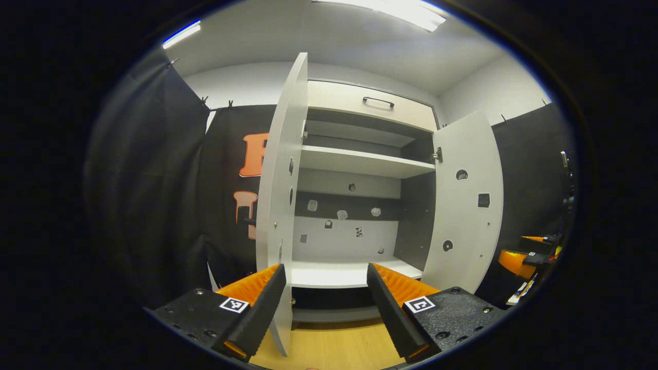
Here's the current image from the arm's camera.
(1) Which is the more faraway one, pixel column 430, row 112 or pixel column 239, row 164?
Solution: pixel column 239, row 164
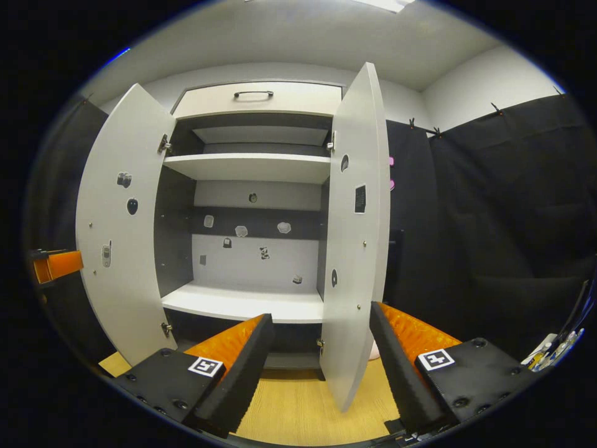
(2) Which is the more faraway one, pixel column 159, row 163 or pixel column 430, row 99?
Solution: pixel column 430, row 99
